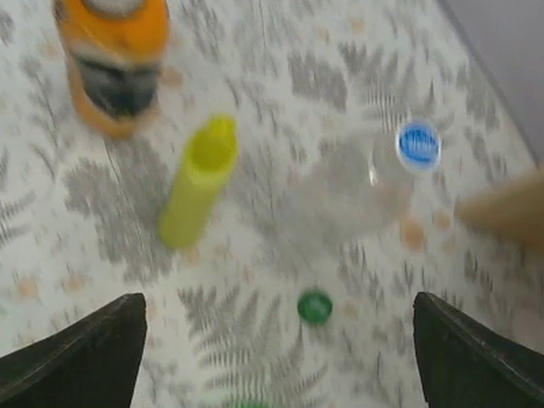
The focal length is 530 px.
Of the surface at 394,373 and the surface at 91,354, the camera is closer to the surface at 91,354.
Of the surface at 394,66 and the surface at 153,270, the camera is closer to the surface at 153,270.
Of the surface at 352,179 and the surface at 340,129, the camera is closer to the surface at 352,179.
